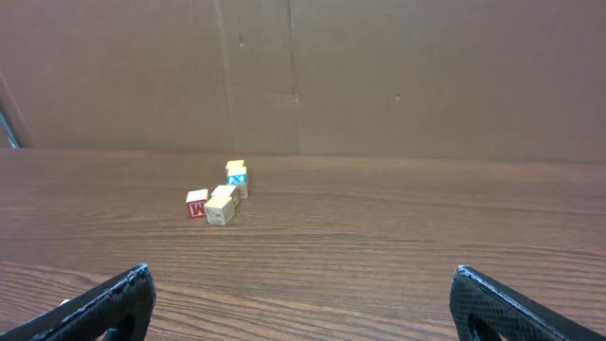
Can you tell how far pixel (500, 151) is from the camera (inches)? A rough figure will do. Number only.
22
Can you tell how far pixel (249, 156) is from the camera (inches)? A rough figure will do. Number only.
26
Can you tell how far pixel (394, 96) is from the camera (inches)? A rough figure will do. Number only.
22
Can you tell how far pixel (169, 88) is from the camera (inches)? A rough figure will do. Number only.
26
Can you tell how far pixel (459, 228) is from the camera (inches)? A rough figure will do. Number only.
16
Can you tell how far pixel (194, 117) is from the camera (inches)? A rough figure will do. Number only.
27
What's the z-distance of pixel (457, 155) from the camera (inches)? A rough figure will do. Number only.
23
Calculate the distance from pixel (500, 151) to pixel (169, 88). Give it in inches. A rough figure will do. Number only.
27
